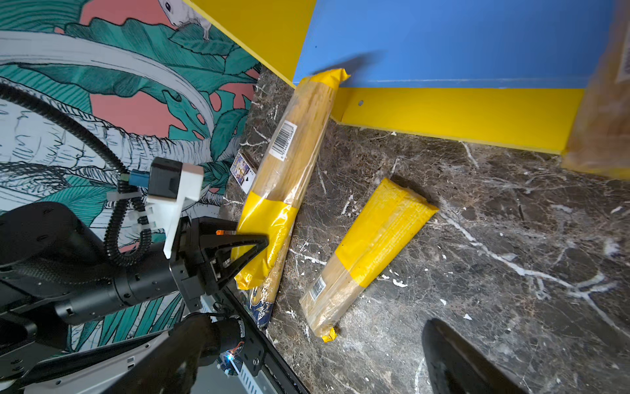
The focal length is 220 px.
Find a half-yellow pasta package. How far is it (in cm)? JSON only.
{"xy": [281, 182], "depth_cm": 25.3}
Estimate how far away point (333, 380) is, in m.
0.372
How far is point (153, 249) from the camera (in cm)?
24.5
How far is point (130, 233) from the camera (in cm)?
58.5
